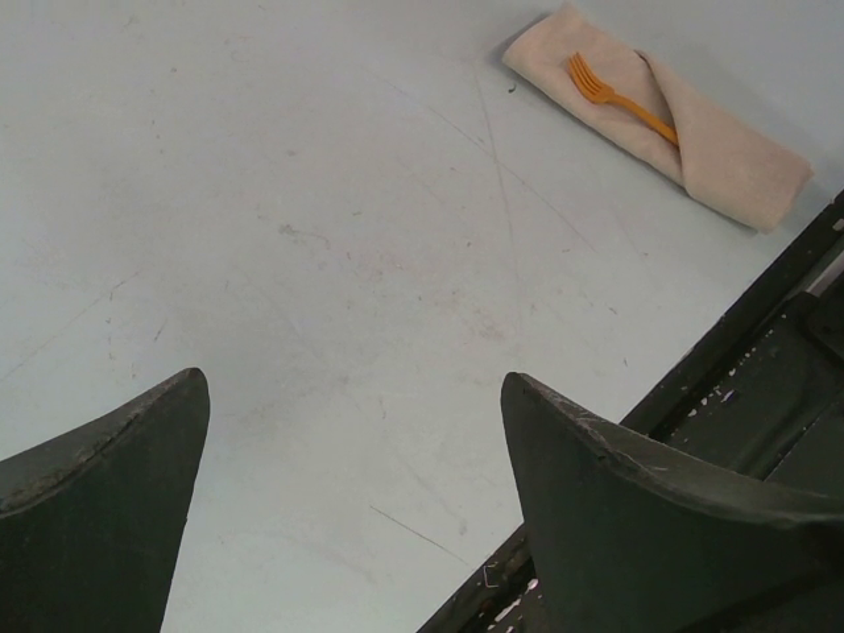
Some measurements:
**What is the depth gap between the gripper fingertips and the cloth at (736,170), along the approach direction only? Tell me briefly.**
Roughly 291 mm ahead of the tips.

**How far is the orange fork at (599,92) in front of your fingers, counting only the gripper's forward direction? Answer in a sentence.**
It's 365 mm.

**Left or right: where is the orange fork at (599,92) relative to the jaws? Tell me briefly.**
Right.

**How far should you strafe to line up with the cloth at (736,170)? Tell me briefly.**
303 mm right to line up with the cloth at (736,170).

